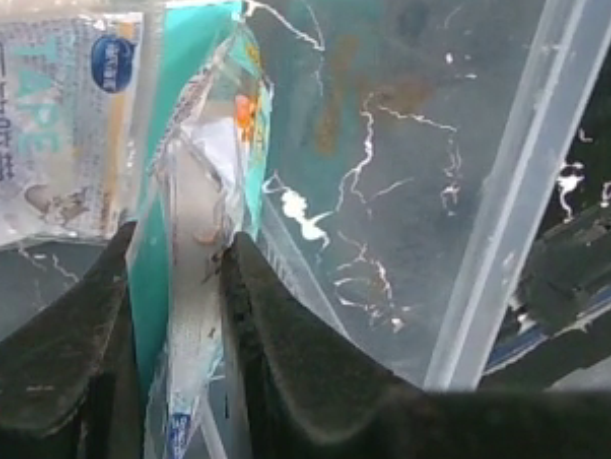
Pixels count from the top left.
Depth-wise, which is further back, pixel (417, 29) or pixel (139, 250)?
Answer:
pixel (417, 29)
How far off is pixel (29, 84) from whoever took this picture (centimetres)? Round it.
Answer:
17
distance camera pixel (254, 275)
[centimetres] Round it.
Answer:
12
